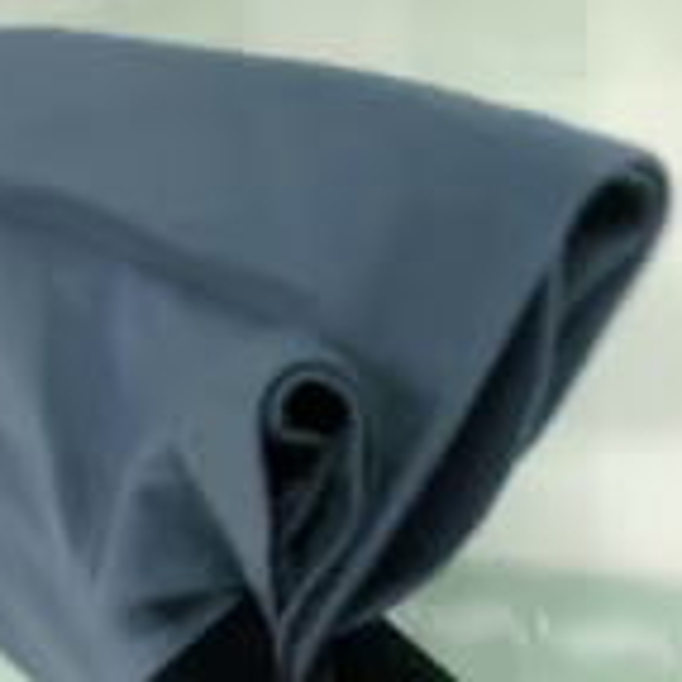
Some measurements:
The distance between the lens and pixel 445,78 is 253 mm.
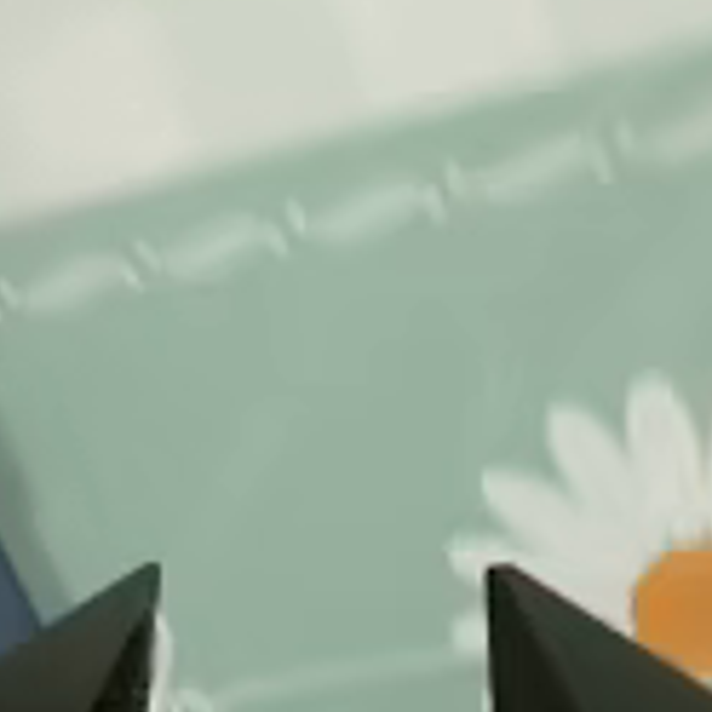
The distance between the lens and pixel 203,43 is 293 mm.
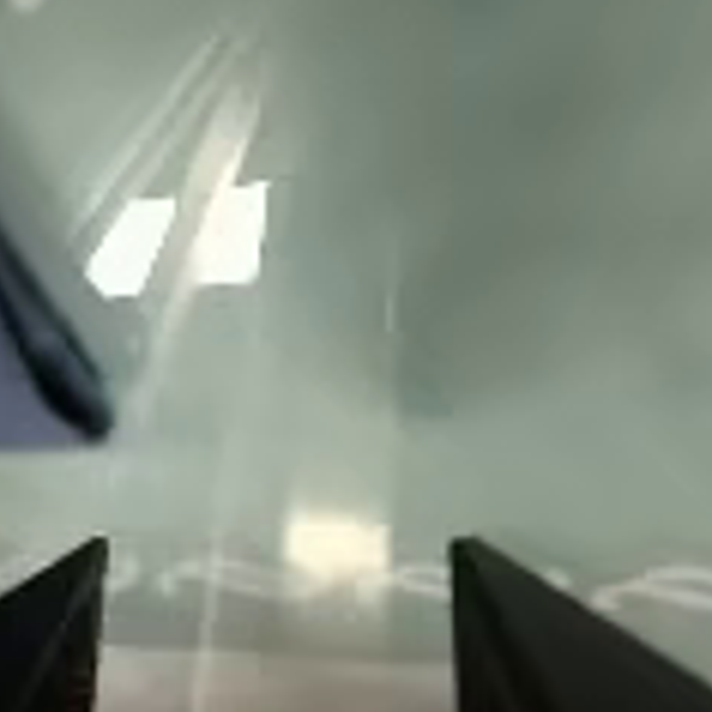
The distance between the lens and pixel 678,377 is 187 mm.
